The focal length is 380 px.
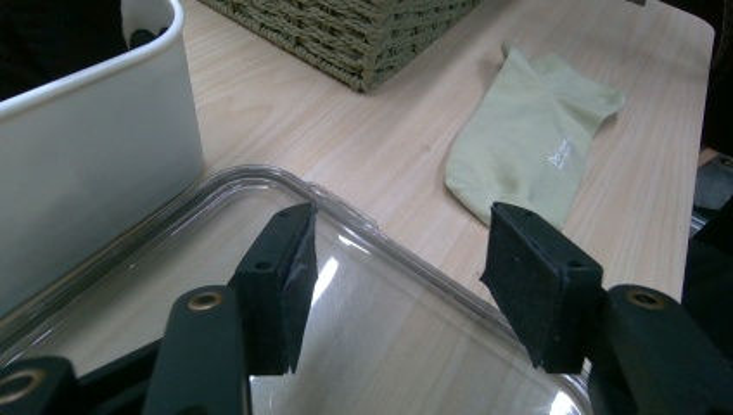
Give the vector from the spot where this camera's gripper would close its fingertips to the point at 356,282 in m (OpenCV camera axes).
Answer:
(-0.014, 0.025, 0.048)

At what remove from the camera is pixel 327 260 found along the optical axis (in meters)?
0.166

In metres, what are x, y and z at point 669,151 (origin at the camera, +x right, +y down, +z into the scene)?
(0.209, -0.039, 0.256)

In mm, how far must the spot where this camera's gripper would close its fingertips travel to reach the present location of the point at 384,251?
60

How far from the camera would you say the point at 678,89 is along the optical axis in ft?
1.009

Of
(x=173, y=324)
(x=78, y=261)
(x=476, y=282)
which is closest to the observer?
(x=173, y=324)

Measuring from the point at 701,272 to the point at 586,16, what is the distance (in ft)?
0.820

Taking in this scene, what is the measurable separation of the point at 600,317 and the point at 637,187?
0.667 feet

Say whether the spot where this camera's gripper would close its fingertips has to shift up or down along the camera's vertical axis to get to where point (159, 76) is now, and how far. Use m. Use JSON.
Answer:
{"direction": "up", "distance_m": 0.051}

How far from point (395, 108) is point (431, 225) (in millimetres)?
86

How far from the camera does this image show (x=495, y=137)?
22.9 cm

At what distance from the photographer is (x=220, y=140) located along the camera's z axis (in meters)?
0.196

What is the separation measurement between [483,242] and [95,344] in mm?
166

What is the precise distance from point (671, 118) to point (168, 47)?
13.17 inches

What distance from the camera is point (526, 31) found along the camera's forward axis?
1.050 ft

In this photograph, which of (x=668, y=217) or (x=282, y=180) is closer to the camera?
(x=282, y=180)

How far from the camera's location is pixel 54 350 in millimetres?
128

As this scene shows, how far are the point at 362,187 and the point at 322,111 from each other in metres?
0.059

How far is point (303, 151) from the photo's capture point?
20.2 centimetres

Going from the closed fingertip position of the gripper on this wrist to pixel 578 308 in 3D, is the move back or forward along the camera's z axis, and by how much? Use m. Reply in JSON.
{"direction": "back", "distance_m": 0.040}

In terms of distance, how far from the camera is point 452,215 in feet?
0.635

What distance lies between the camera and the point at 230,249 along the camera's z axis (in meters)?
0.161

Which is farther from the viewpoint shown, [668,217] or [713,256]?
[713,256]

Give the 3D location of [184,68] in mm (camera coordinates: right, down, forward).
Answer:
(-66, -50, 135)

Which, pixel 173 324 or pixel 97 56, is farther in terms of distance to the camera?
pixel 97 56

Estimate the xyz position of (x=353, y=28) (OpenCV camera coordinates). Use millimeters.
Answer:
(-8, -101, 211)

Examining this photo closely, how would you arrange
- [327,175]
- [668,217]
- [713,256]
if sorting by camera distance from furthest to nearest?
[713,256]
[668,217]
[327,175]
